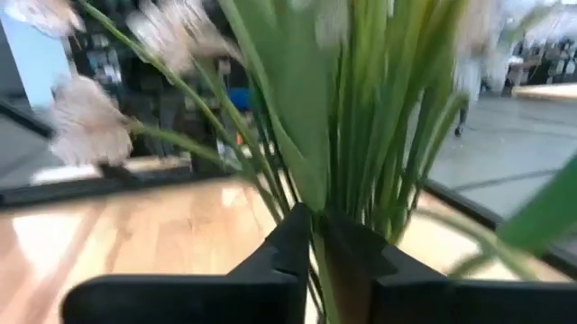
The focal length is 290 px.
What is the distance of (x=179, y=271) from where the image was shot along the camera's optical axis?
1.129 feet

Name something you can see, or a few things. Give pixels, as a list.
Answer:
- green stem [319, 256]

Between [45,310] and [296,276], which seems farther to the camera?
[45,310]

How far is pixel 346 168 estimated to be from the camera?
108mm

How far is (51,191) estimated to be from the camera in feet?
1.720

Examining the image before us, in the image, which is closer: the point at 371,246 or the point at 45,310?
the point at 371,246

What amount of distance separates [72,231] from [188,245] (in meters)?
0.191

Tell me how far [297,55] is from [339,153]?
0.037 metres

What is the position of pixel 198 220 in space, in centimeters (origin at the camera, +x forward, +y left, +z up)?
(45.0, 14.2, -8.7)

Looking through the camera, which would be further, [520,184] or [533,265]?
[520,184]

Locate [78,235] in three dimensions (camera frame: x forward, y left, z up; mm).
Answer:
(421, 309, -104)

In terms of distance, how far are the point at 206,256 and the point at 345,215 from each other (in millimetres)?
318

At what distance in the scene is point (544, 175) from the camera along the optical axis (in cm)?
254.7

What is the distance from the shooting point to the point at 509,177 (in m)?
2.509

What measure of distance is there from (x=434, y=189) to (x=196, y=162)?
1.470 ft

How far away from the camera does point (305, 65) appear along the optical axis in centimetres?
9.8

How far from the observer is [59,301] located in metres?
0.306

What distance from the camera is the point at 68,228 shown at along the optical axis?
0.440m
